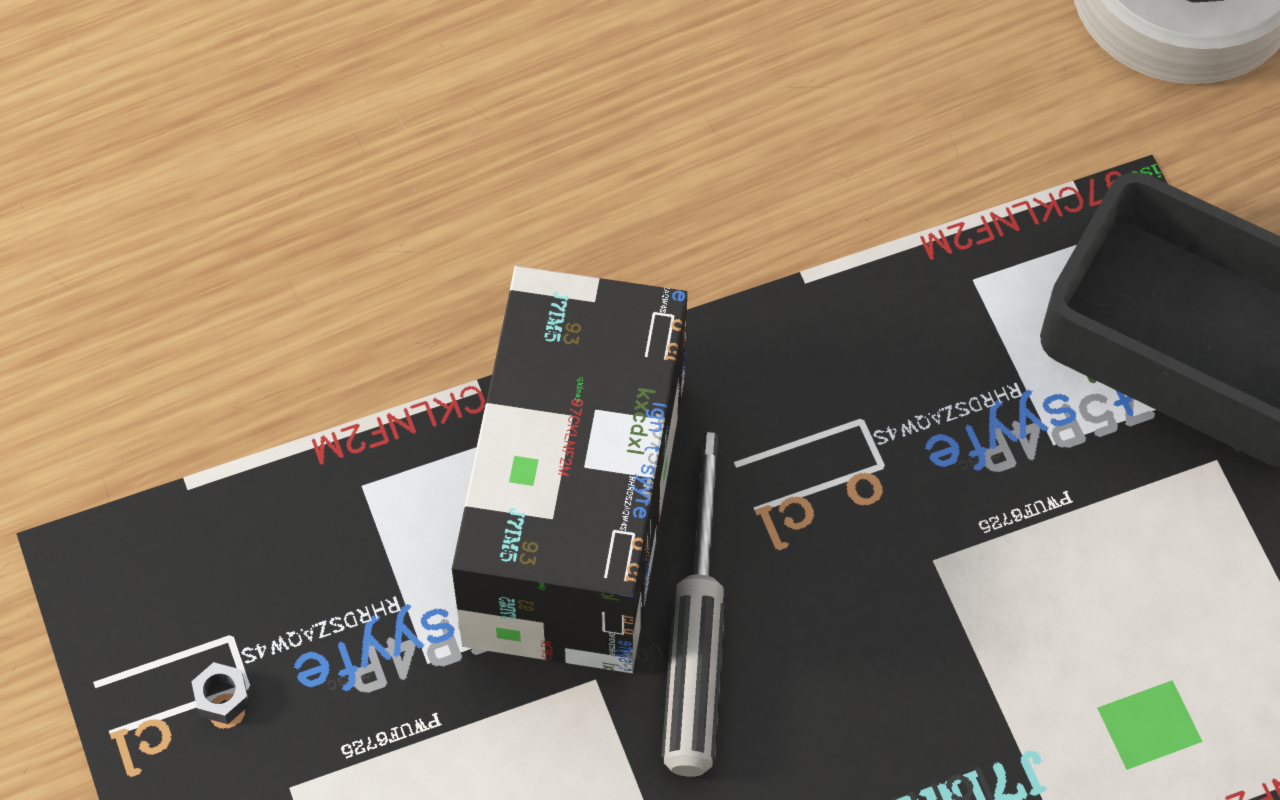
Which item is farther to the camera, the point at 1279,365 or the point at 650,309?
the point at 1279,365

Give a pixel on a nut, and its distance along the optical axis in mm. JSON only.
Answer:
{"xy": [211, 680], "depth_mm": 1121}

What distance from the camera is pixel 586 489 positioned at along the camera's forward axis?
1078 mm

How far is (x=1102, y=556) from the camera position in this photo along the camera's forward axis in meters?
1.153

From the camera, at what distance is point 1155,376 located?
1.160 meters

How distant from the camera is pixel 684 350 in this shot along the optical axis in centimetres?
115.5

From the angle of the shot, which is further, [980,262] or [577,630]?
[980,262]

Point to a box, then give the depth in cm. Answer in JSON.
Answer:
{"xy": [571, 469], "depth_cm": 108.2}

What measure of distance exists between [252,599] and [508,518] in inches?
5.09

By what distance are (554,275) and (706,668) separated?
160 mm

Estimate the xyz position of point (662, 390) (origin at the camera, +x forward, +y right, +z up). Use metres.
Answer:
(1.096, 0.008, 0.004)

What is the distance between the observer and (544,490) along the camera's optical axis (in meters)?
1.078

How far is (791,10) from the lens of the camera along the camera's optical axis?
126.7 cm

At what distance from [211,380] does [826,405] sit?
0.249 metres

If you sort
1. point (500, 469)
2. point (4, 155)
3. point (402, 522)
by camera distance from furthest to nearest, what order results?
1. point (4, 155)
2. point (402, 522)
3. point (500, 469)

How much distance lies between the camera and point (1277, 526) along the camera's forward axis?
115.9cm

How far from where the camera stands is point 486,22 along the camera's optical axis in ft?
4.145

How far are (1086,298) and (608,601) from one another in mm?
262

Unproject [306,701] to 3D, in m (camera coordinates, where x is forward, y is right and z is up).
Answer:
(1.124, -0.128, -0.116)
